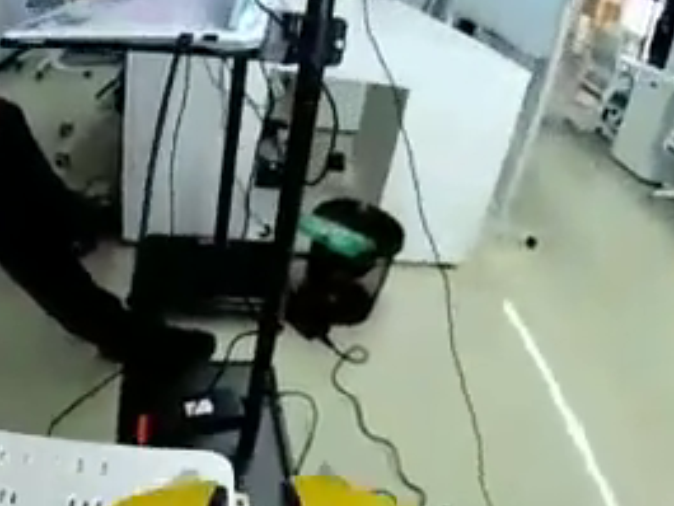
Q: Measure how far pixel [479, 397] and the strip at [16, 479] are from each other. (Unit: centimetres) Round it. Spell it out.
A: One hundred thirty-five centimetres
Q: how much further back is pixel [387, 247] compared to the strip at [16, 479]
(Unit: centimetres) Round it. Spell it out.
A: One hundred twenty-seven centimetres
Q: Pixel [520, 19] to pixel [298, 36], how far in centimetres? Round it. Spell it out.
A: One hundred sixty-five centimetres
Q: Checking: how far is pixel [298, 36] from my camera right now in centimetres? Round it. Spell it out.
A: Sixty-two centimetres
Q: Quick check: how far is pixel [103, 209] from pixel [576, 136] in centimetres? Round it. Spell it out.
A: Three hundred seventy-four centimetres
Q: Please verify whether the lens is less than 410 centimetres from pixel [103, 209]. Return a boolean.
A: True
